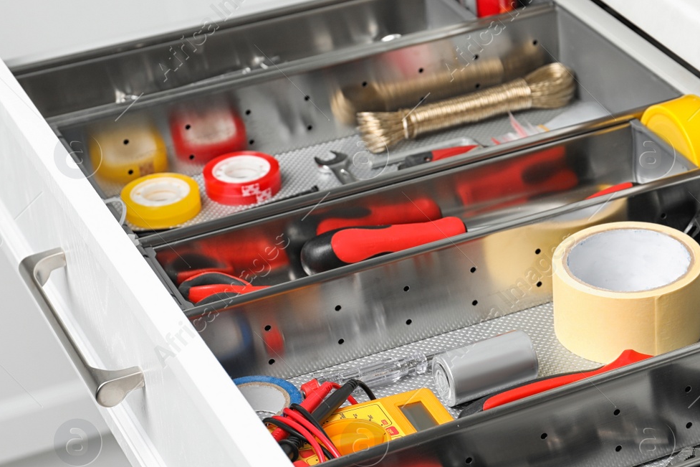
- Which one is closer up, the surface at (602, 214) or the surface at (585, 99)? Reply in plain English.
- For the surface at (602, 214) versus the surface at (585, 99), closer to the camera is the surface at (602, 214).
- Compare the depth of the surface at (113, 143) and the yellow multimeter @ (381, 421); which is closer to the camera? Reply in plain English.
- Between the surface at (113, 143) and the yellow multimeter @ (381, 421), the one that comes first in depth is the yellow multimeter @ (381, 421).
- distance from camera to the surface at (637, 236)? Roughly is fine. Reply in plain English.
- The surface at (637, 236) is at a depth of 117 cm.
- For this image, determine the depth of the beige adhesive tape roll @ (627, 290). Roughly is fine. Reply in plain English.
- The distance between the lens and the beige adhesive tape roll @ (627, 290) is 118 cm.
